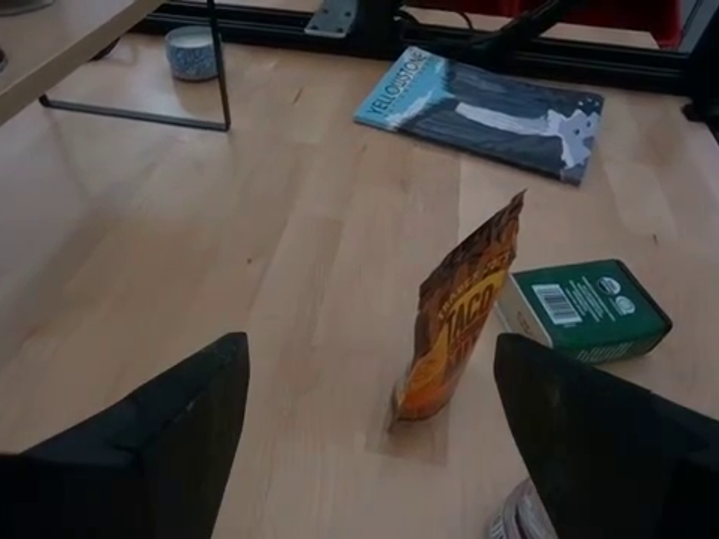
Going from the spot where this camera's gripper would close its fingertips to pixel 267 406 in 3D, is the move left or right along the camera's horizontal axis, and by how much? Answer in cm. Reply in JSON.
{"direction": "left", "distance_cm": 5.5}

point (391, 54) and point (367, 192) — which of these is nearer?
point (367, 192)

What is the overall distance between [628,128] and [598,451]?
51.3 cm

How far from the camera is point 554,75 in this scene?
55.7 cm

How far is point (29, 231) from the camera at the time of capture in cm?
34.6

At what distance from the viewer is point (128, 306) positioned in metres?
0.306

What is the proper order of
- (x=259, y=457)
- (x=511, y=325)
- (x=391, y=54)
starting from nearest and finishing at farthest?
(x=259, y=457)
(x=511, y=325)
(x=391, y=54)

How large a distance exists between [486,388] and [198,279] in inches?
7.81

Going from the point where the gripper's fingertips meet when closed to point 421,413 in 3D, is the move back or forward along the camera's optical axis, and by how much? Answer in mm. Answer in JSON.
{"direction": "forward", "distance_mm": 151}

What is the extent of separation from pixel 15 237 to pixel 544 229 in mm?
400

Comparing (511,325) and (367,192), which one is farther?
(367,192)

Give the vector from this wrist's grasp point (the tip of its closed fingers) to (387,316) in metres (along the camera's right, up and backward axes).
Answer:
(0.014, -0.010, -0.206)

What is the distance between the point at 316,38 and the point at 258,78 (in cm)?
9.8

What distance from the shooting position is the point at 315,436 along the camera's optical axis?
0.257 metres

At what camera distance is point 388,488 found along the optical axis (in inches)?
9.53

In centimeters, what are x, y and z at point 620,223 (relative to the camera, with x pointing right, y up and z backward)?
(20.7, 3.6, -39.7)

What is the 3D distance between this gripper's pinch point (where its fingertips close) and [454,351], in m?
0.126

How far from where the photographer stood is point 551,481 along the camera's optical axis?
0.286 feet

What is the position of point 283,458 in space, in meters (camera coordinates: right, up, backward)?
(-0.039, -0.098, -0.247)

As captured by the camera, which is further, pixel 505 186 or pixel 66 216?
pixel 505 186

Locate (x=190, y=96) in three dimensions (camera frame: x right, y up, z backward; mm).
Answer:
(-176, 180, -495)

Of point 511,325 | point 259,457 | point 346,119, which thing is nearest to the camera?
point 259,457

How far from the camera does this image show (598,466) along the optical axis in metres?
0.075

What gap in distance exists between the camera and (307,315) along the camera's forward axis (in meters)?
0.312

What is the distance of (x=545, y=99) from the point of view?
50.9 centimetres

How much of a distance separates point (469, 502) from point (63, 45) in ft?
1.006

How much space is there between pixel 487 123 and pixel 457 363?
0.309 meters
